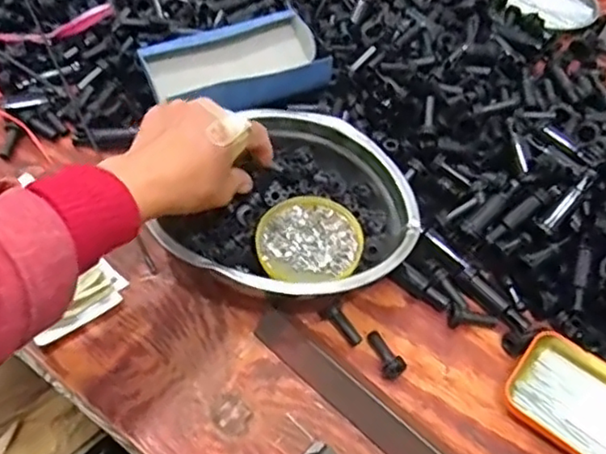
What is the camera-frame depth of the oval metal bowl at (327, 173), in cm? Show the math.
Edge pixels: (146, 222), (420, 222)
Real size parallel to the image plane ~ 22.7 cm
Size in pixels = 420 - 146 = 274 px
Focal length ~ 630 px
Depth = focal length * real size / size in pixels = 630 * 22.7 / 274 = 52.2 cm
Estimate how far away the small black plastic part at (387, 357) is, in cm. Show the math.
Edge pixels: (367, 335), (402, 373)
Real size parallel to the image plane ~ 3.9 cm
Size in pixels = sqrt((402 - 367)**2 + (373 - 335)**2) = 52 px
Depth = focal length * real size / size in pixels = 630 * 3.9 / 52 = 47.2 cm
